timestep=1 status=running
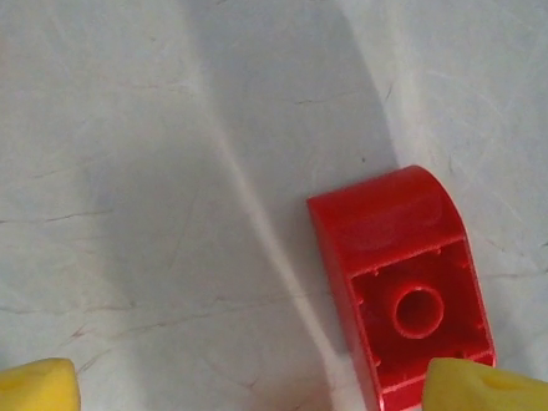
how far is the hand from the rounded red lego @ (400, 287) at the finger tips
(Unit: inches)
approximately 2 inches
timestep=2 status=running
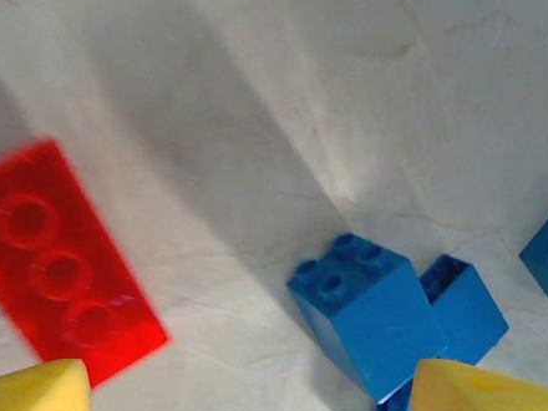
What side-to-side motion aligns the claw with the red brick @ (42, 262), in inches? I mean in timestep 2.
left 2 inches
